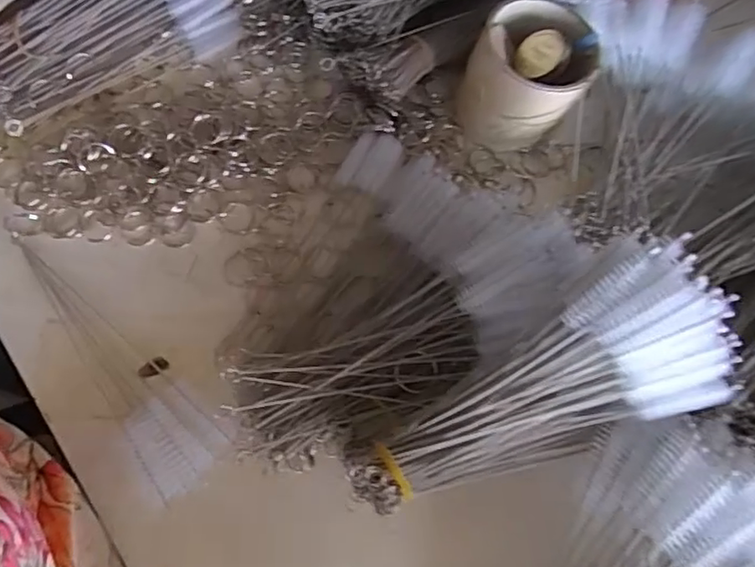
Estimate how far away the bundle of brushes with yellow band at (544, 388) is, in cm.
31.5
